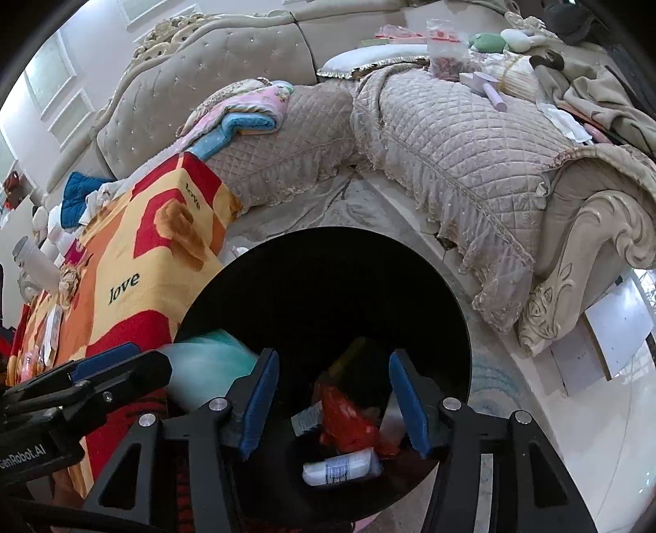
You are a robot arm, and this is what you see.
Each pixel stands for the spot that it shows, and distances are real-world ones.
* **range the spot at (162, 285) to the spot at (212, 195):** 36 centimeters
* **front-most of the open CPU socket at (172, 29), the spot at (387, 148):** not found
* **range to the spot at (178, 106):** 96 centimeters
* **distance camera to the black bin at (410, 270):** 17 centimeters
